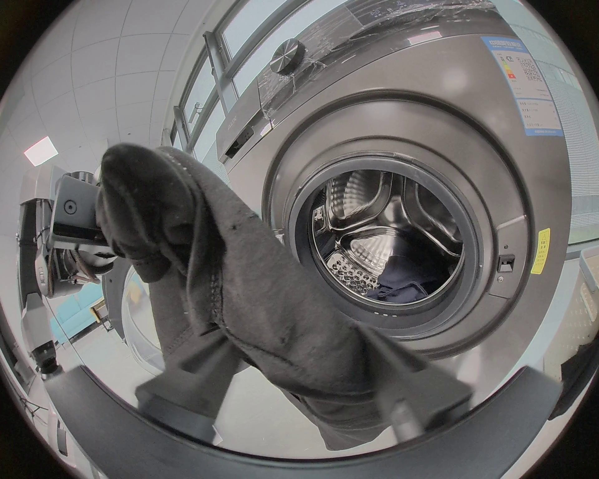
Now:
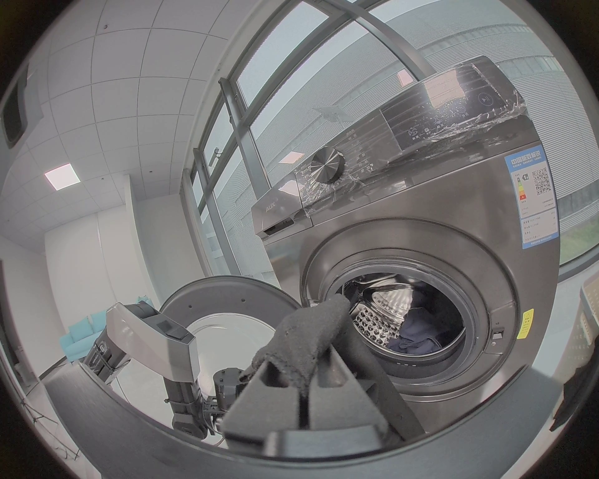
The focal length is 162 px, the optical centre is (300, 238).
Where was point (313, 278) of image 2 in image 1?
[276, 200]
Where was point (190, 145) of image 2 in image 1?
[170, 103]
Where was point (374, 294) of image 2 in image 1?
[353, 242]
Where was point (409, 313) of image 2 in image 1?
[390, 260]
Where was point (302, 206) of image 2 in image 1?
[261, 107]
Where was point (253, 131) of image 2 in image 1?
[236, 82]
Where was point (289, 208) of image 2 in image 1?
[248, 115]
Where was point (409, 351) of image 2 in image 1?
[388, 300]
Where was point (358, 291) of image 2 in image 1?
[335, 238]
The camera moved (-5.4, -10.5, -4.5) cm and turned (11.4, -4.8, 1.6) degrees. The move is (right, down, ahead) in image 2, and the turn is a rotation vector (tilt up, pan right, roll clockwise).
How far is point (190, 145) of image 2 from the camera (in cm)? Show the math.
In image 1: (170, 103)
Lens distortion: too large to triangulate
Estimated depth ≈ 237.7 cm
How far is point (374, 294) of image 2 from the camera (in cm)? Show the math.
In image 1: (353, 242)
Lens distortion: too large to triangulate
Estimated depth ≈ 59.8 cm
